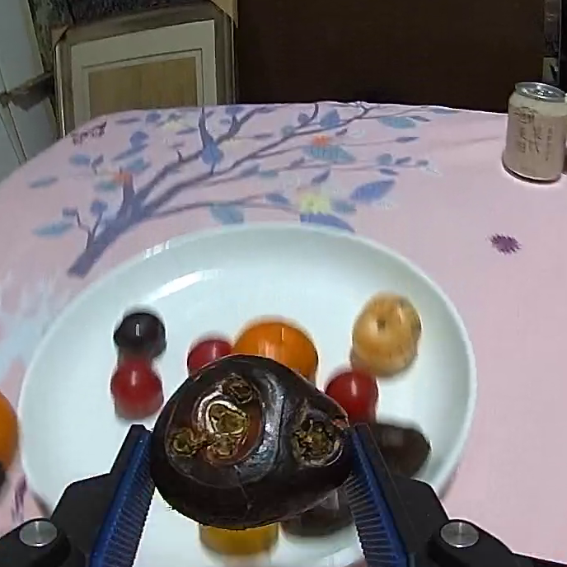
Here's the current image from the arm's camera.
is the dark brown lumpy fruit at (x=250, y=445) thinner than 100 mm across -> Yes.
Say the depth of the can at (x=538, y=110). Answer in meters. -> ~0.399 m.
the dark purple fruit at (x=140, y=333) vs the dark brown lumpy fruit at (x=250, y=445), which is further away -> The dark purple fruit.
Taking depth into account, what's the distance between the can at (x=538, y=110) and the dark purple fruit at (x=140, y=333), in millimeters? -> ~406 mm.
